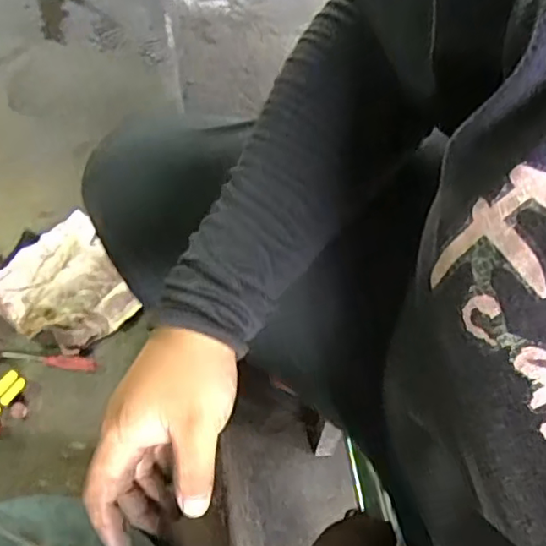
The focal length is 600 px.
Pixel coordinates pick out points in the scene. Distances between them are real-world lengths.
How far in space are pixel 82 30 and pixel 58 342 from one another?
525mm

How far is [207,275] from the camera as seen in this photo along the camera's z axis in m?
0.316

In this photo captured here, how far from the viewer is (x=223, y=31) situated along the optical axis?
1306 mm

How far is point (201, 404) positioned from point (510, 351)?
155 millimetres

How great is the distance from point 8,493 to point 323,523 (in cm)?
39.7

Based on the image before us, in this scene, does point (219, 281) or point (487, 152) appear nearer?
point (487, 152)

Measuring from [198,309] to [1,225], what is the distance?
501 mm

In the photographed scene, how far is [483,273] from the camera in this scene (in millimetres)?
204

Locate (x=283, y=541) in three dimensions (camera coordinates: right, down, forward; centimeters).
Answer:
(1.3, 34.0, 71.1)

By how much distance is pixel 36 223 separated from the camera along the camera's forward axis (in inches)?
27.55

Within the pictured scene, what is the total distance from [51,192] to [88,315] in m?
0.218

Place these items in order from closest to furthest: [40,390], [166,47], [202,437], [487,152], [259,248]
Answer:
[487,152] < [202,437] < [259,248] < [40,390] < [166,47]

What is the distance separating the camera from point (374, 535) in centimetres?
34.3

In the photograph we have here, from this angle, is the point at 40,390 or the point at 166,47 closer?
the point at 40,390

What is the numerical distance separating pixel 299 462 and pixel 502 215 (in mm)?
632

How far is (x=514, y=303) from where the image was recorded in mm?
194

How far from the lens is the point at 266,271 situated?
1.080 ft

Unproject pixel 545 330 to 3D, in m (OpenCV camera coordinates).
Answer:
(0.081, 0.019, 0.186)

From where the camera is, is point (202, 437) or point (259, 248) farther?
point (259, 248)

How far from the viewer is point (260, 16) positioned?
1.332 meters

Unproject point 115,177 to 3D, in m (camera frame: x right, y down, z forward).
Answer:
(-0.122, -0.069, 0.462)

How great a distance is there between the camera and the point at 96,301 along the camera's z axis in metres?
0.616

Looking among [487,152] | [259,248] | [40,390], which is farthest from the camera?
[40,390]
